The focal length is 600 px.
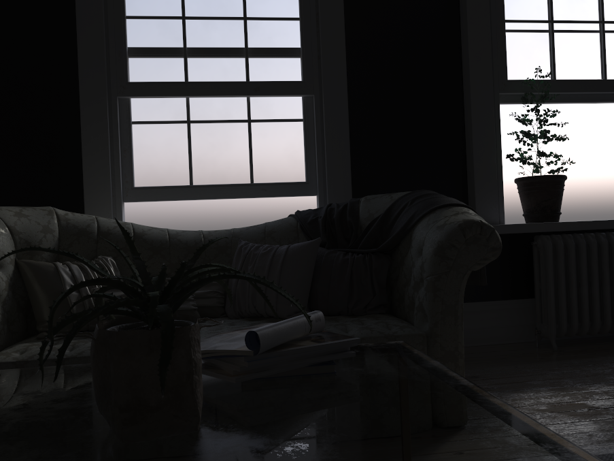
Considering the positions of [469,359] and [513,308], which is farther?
[513,308]

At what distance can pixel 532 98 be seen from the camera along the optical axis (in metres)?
4.61

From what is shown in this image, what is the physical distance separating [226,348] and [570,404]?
89.9 inches

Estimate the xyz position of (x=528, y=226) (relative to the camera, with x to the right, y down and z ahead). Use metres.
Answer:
(1.61, -0.03, 4.34)

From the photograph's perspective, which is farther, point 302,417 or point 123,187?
point 123,187

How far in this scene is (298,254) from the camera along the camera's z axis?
3364mm

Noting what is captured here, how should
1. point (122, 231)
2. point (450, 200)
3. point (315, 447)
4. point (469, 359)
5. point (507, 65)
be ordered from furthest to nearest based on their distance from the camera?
point (507, 65) > point (469, 359) > point (450, 200) > point (122, 231) > point (315, 447)

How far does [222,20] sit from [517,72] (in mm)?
2232

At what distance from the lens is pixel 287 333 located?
1409 millimetres

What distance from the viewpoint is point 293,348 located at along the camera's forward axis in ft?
4.64

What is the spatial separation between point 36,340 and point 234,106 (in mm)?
2124

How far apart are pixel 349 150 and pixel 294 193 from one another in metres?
0.50

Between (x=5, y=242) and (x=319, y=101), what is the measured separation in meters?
2.26

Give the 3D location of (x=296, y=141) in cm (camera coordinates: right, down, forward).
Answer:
(-7, -65, 440)

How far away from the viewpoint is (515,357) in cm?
411

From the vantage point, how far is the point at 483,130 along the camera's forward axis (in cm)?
446

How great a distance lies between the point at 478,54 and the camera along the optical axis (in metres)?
4.46

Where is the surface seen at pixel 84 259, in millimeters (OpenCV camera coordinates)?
(-421, 55, 1153)

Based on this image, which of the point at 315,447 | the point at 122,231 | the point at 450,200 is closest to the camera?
the point at 315,447

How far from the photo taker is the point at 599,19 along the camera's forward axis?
465 centimetres

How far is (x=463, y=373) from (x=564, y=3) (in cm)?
326

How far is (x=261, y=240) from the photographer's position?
3729mm

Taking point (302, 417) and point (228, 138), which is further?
point (228, 138)
